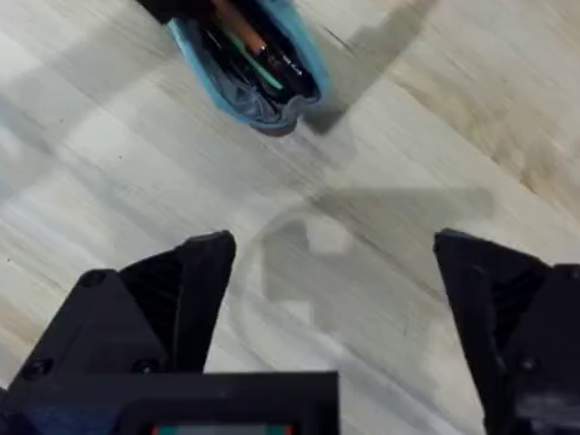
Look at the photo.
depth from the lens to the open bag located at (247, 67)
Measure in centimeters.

It's roughly 37.3cm from the lens.

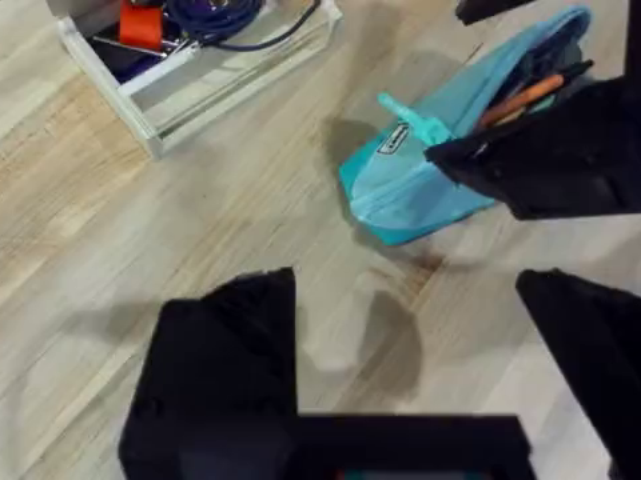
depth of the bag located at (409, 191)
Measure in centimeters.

It's roughly 33.0cm from the lens.

